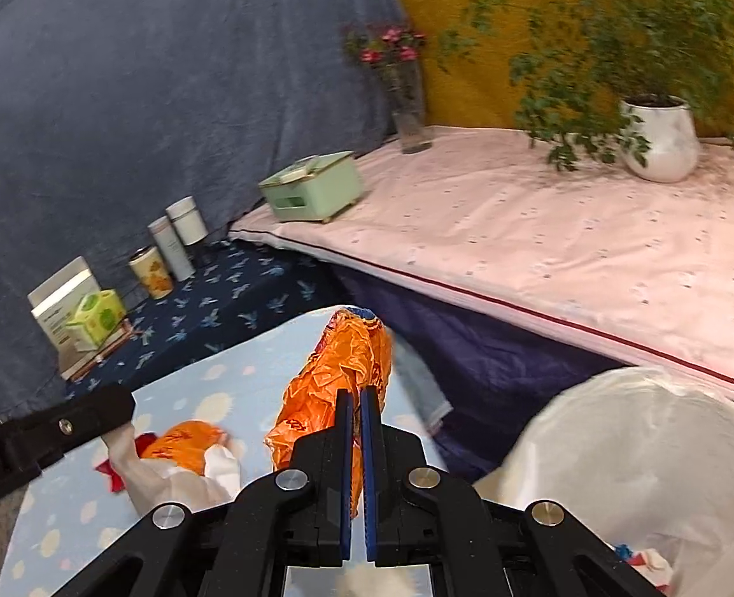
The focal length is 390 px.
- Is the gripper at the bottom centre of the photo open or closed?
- Closed on an item
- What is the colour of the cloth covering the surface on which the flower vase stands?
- The cloth is pink.
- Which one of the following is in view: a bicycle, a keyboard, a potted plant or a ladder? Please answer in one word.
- Plant
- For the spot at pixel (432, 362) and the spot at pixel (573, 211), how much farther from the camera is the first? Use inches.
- That's about 14.9 inches.
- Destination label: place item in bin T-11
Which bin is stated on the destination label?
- Bin T-11
